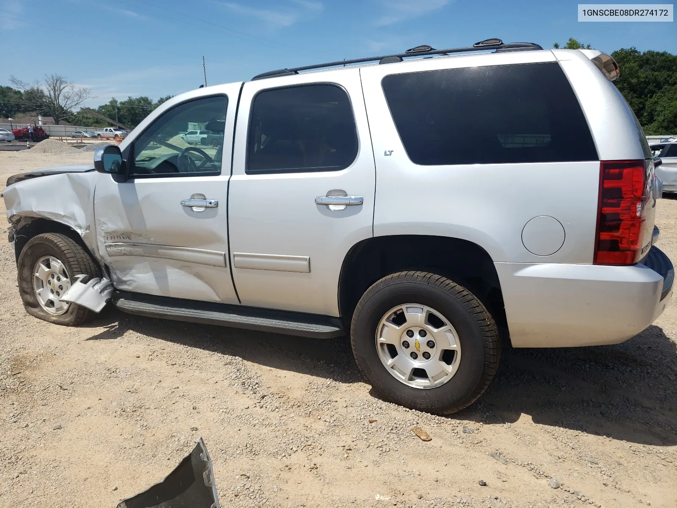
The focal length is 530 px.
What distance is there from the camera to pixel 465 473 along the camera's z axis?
2.71 m

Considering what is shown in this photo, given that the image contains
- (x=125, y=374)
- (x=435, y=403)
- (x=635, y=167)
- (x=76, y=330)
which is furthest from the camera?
(x=76, y=330)

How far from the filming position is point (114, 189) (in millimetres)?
4117

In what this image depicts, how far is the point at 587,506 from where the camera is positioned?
8.05 feet

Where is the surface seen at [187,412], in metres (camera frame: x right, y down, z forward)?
(-0.93, 0.98, 3.28)

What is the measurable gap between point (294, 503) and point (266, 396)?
1.04 m

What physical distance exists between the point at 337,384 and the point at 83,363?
6.22 feet

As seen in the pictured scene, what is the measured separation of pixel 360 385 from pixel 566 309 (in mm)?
1492

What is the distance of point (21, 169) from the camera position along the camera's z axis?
792 inches

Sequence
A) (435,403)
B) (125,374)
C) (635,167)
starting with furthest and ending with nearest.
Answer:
(125,374), (435,403), (635,167)

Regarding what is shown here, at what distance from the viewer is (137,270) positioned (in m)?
4.20

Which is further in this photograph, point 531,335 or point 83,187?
point 83,187

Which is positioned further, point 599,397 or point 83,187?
point 83,187

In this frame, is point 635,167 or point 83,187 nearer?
point 635,167

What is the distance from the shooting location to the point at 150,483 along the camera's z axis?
104 inches

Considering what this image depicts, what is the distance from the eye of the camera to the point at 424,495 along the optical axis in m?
2.54

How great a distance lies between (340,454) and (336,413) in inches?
16.6

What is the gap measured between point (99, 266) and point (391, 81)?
2.91 m

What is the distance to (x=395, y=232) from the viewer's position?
3094mm

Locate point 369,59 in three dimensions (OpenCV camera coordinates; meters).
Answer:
(0.20, -1.26, 3.42)

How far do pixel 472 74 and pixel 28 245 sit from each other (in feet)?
13.1

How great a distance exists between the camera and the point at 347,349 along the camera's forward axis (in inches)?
168

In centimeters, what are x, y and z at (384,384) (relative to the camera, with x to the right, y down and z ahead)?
(29, 81, 328)
